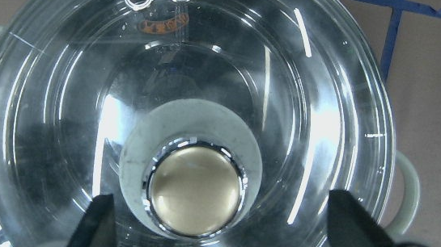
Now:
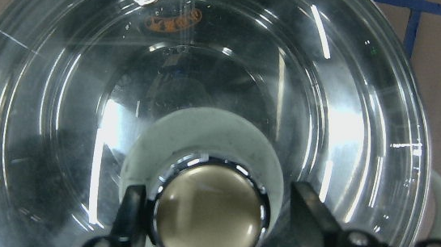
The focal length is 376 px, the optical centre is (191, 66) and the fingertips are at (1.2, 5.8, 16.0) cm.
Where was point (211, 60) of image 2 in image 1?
[202, 57]
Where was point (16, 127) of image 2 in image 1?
[25, 119]
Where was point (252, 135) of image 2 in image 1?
[234, 122]
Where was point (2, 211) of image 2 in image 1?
[14, 195]
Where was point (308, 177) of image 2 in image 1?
[292, 162]
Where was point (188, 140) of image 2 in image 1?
[178, 126]
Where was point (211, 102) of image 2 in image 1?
[202, 95]
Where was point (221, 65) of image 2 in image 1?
[211, 62]
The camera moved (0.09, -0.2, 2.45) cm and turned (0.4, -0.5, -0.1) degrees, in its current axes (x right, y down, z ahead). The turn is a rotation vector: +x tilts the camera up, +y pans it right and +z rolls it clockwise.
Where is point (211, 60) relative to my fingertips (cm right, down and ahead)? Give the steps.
Match in image 1: (202, 57)
Lens distortion: small
With the camera's turn undone = (202, 57) rotated by (-0.4, 0.5, 0.1) degrees = (205, 60)
Shift in x = 205 - 211 = -6 px, too small to triangulate
Estimated depth ≈ 21.3 cm
Right of the camera = (x - centre x) · depth / focal length = (211 - 191) · 21.3 / 376 = 1.1 cm
Down from the camera = (y - centre y) · depth / focal length = (60 - 66) · 21.3 / 376 = -0.3 cm
From the fingertips = (right, down, depth) - fingertips = (1.1, -0.3, 21.3) - (1.2, 5.8, 16.0) = (-0.1, -6.1, 5.3) cm
Between the fingers? no
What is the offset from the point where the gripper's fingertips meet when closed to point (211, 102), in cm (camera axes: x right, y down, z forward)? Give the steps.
Match in image 1: (202, 95)
Lens distortion: small
With the camera's turn undone = (202, 95) rotated by (-0.4, 0.5, 0.1) degrees = (205, 98)
Shift in x = 205 - 211 = -6 px, too small to triangulate
Estimated depth ≈ 22.5 cm
Right of the camera = (x - centre x) · depth / focal length = (211 - 191) · 22.5 / 376 = 1.2 cm
Down from the camera = (y - centre y) · depth / focal length = (102 - 66) · 22.5 / 376 = 2.2 cm
From the fingertips = (right, down, depth) - fingertips = (1.2, 2.2, 22.5) - (1.2, 5.8, 16.0) = (0.0, -3.6, 6.5) cm
Between the fingers? no
